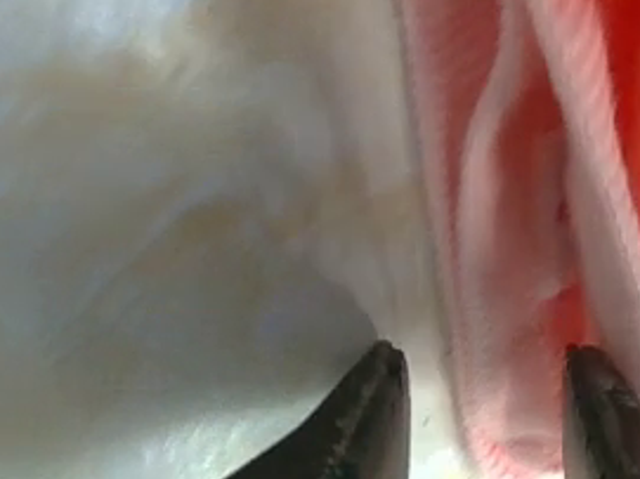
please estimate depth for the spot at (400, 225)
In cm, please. approx. 14.1 cm
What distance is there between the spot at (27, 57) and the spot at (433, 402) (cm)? approx. 8.8 cm
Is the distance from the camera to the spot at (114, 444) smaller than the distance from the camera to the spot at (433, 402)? yes
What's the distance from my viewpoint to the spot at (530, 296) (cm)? approx. 15.1 cm
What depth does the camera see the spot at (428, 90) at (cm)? approx. 12.8 cm
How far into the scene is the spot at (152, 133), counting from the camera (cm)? approx. 11.3 cm
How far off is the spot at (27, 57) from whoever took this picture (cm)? approx. 10.2 cm
